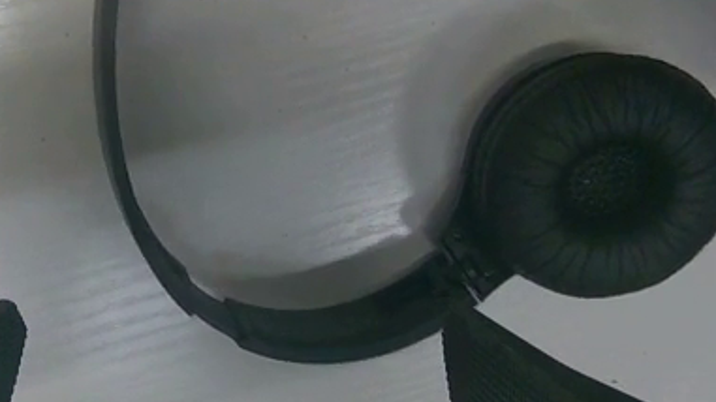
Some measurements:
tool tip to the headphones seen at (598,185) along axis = 6 cm
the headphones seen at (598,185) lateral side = right
